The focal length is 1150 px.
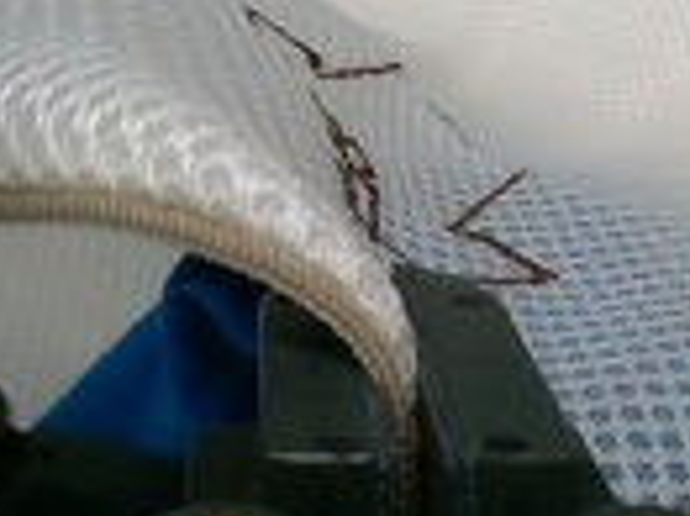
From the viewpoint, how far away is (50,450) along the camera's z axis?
5.19 inches

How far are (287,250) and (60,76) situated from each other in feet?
0.098

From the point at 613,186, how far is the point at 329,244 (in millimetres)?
165

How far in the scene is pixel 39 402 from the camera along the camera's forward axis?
8.03 inches

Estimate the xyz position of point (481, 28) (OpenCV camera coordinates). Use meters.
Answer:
(0.034, -0.057, 0.289)

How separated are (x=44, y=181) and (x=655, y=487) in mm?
75

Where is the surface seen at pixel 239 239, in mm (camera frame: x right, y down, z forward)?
(-9, -2, 96)

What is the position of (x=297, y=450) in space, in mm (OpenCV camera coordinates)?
(-3, 13, 79)

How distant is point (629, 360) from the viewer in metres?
0.150

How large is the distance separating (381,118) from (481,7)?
0.126m

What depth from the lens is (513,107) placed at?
26.8cm

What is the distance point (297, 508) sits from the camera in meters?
0.079

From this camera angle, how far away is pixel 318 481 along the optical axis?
0.259 feet

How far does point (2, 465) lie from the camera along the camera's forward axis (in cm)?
13.1

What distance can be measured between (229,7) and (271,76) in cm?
2.2

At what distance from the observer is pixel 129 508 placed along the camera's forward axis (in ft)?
0.435

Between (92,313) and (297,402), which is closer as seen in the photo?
(297,402)

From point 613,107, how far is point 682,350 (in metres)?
0.124

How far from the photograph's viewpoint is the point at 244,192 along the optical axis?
9.7cm
